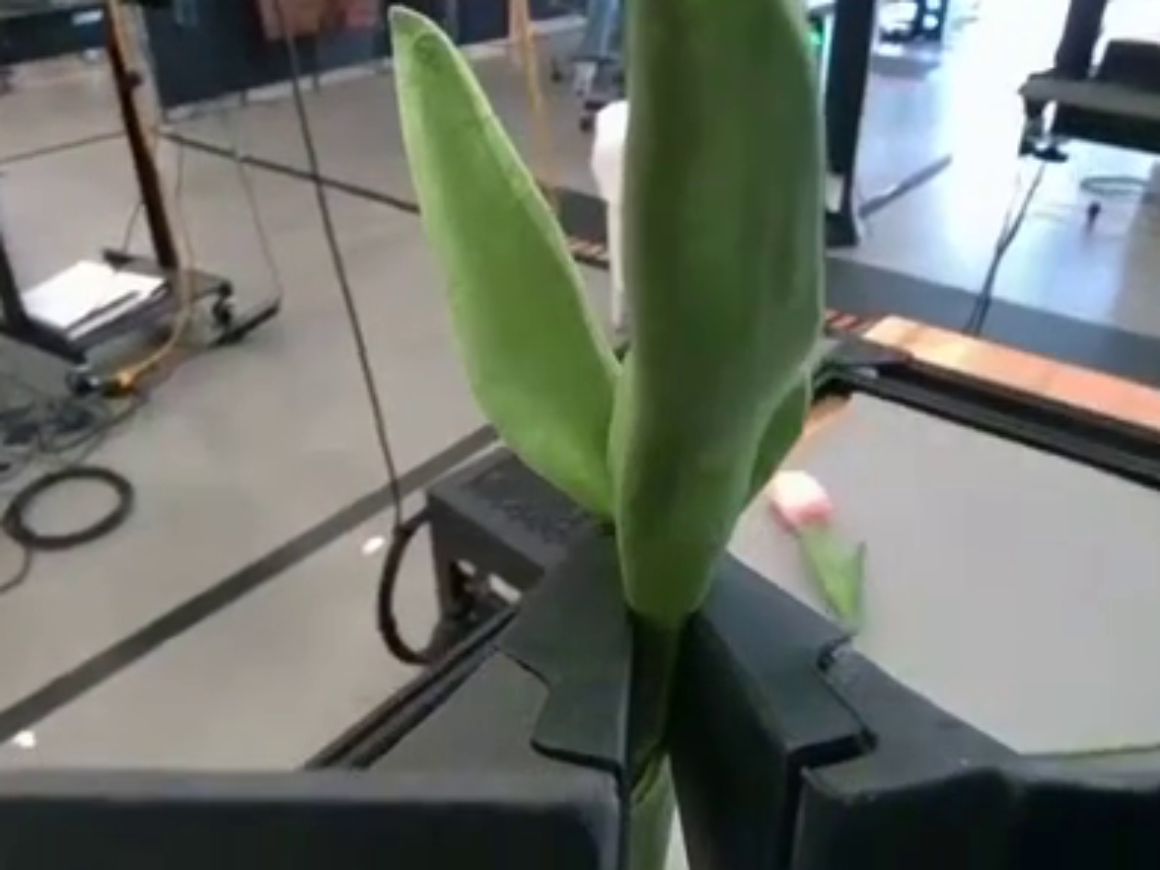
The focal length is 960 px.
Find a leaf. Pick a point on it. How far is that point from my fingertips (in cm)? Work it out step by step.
Where the fingertips would meet: pixel (638, 589), depth ~ 11.0 cm
Leaf: pixel (537, 362), depth ~ 9.4 cm
Forward = object depth - fingertip depth = 9.4 - 11.0 = -1.6 cm
Right of the fingertips ~ -1.1 cm
Down from the fingertips ~ -2.5 cm
Distance = sqrt(forward**2 + right**2 + down**2) = sqrt((-1.6)**2 + (-1.1)**2 + (-2.5)**2) = 3.2 cm
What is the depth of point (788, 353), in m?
0.077
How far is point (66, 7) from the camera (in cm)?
212.8
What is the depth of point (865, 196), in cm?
360.0
